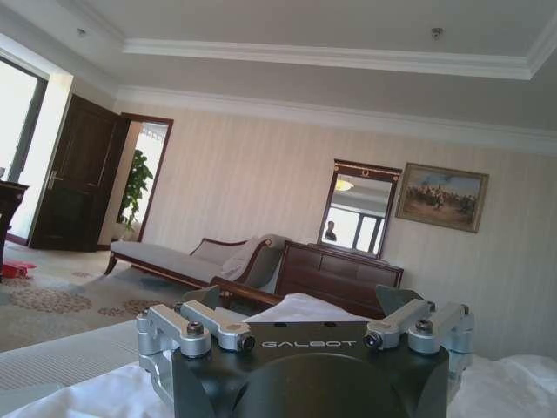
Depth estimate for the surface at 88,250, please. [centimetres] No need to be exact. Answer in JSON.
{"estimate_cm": 472}
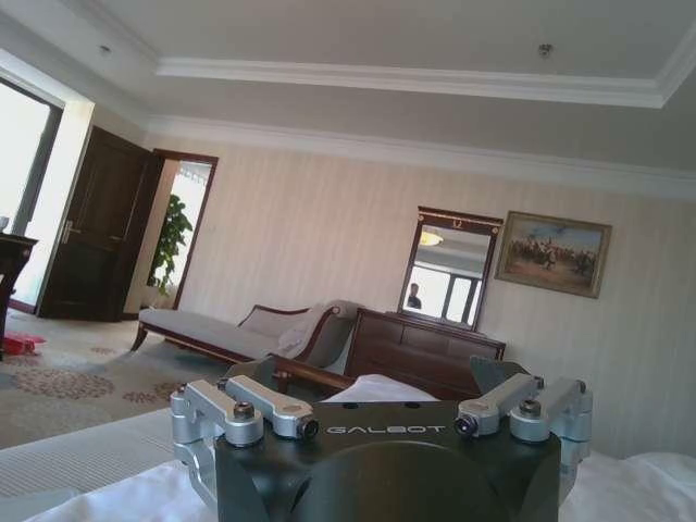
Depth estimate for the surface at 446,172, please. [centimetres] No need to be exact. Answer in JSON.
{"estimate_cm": 386}
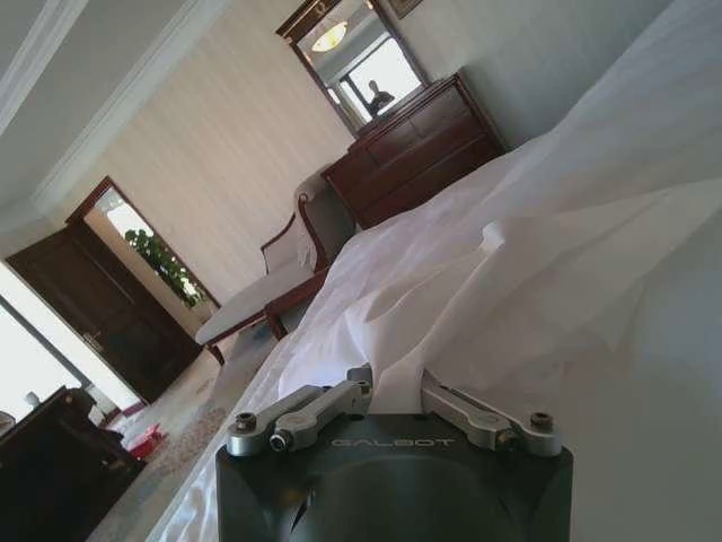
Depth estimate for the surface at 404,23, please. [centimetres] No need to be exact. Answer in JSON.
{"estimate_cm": 302}
